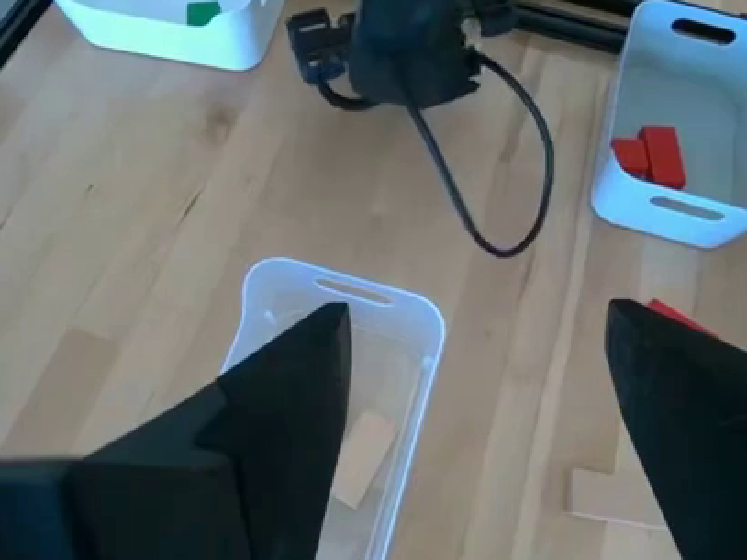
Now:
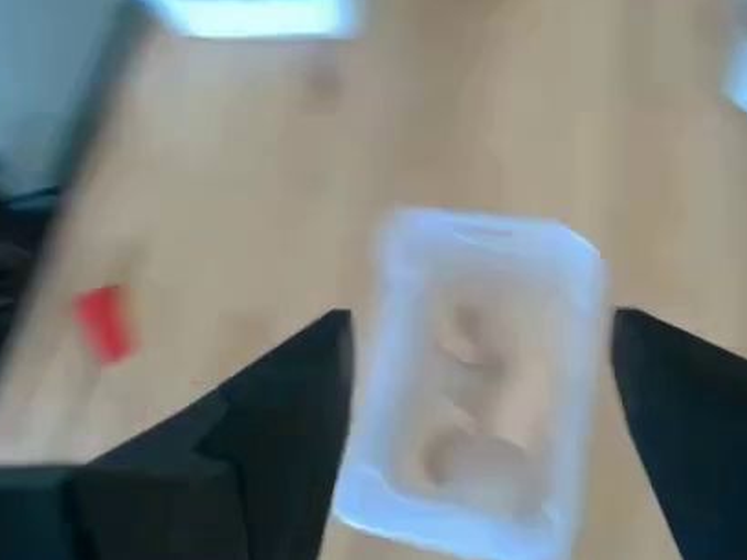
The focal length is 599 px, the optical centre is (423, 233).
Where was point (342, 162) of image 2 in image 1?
[221, 197]
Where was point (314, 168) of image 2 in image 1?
[191, 197]
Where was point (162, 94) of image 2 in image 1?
[43, 94]
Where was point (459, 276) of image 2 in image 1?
hidden
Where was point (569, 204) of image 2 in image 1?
[434, 273]
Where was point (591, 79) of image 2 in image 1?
[472, 162]
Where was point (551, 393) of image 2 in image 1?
[387, 454]
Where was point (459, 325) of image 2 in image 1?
hidden
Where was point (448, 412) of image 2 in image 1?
hidden
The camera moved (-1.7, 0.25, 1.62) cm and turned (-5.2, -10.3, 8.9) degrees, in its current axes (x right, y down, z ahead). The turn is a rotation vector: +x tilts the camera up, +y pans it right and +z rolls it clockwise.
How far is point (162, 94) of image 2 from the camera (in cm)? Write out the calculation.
Match in image 1: (43, 94)
Lens distortion: small
Without the rotation = (43, 94) rotated by (5.2, 10.3, -8.9) degrees = (155, 100)
Parallax in x = 155 - 162 = -7 px, too small to triangulate
Depth by eye ≈ 57.6 cm
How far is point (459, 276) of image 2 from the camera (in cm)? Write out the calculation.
Match in image 1: hidden, so can't triangulate
Depth by eye ≈ 46.1 cm
